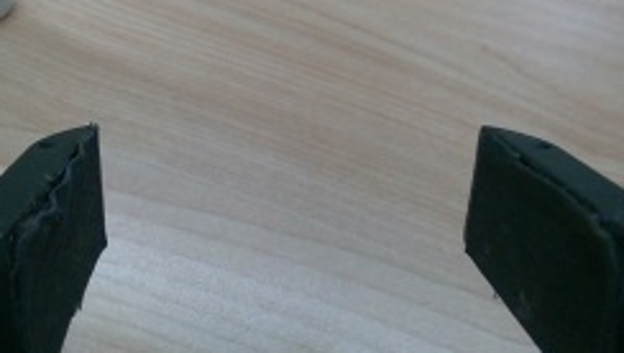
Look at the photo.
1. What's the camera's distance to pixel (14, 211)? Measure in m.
Roughly 0.065 meters.
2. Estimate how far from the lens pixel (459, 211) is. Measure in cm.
Estimated at 19.4 centimeters.
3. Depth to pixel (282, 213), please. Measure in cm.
Around 18.2 centimeters.
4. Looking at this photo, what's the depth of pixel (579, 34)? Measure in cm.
I'd say 23.8 centimeters.
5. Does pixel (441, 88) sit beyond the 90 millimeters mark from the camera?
yes
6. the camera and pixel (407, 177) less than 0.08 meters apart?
no
